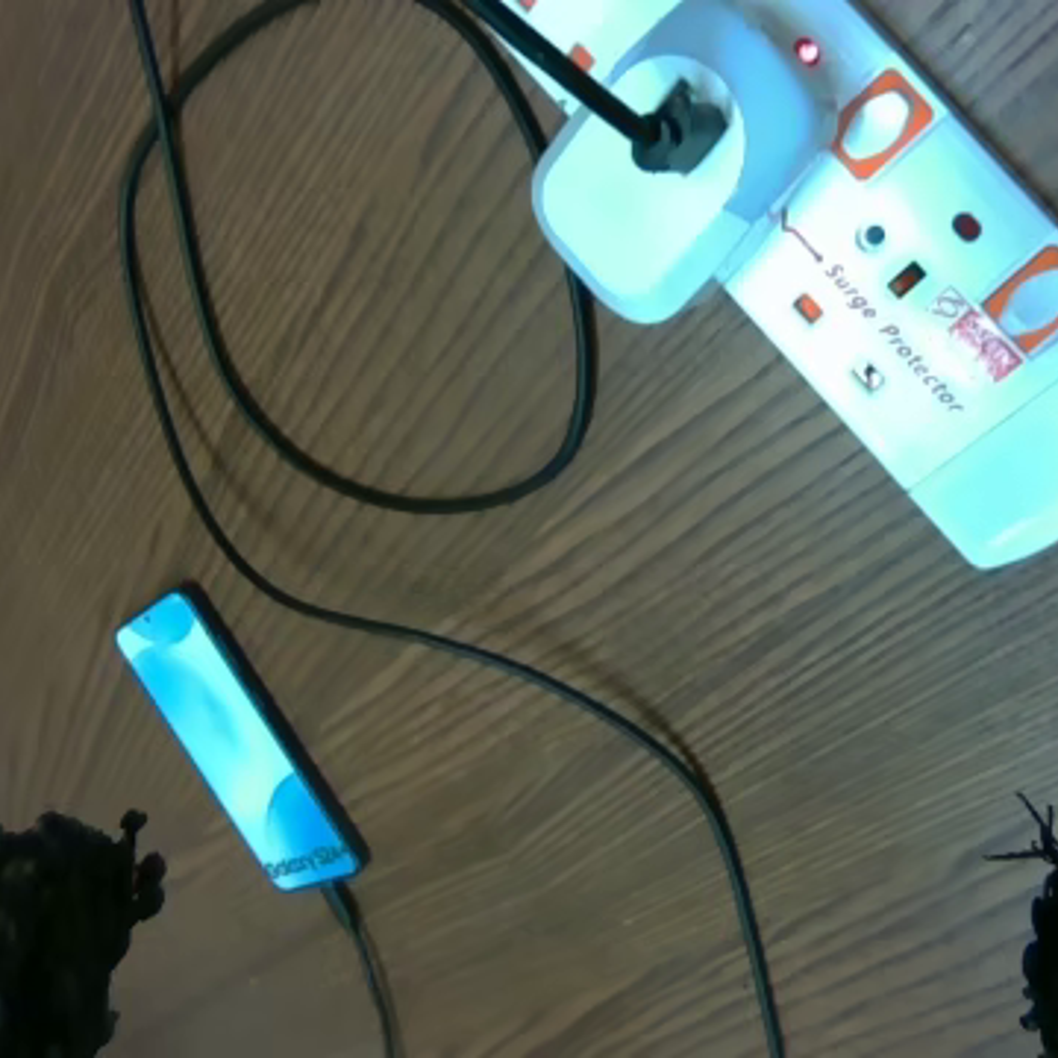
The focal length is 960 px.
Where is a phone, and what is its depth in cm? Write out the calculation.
Location: (233, 733)
Endpoints: (152, 607), (329, 881)
Span in the image = √((329 - 152)² + (881 - 607)²) = 326 px
Physical span ≈ 15.5 cm
Distance from the camera = focal length · physical span / span in the image = 960 · 15.5 / 326 = 45.6 cm
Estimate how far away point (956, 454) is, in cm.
23.1
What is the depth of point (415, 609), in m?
0.38
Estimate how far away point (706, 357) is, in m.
0.28
